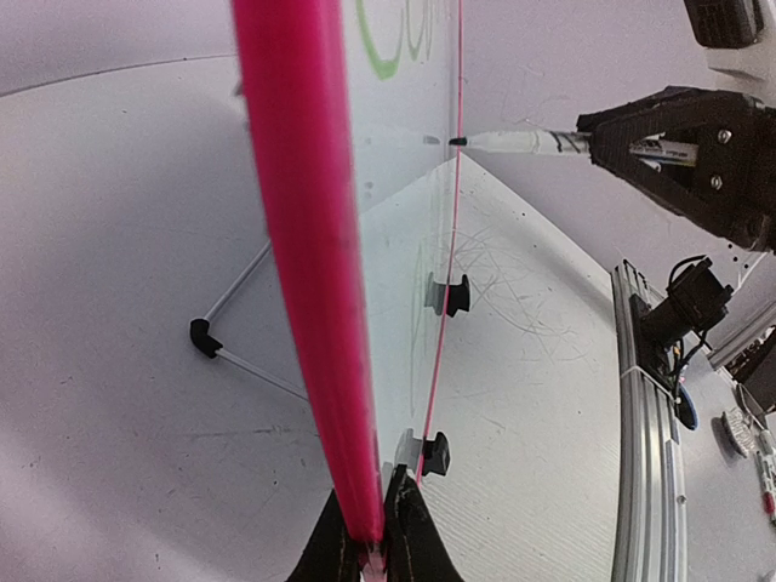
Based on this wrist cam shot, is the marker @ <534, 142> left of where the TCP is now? No
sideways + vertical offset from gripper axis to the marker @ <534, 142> Right: 0.063 m, up: 0.073 m
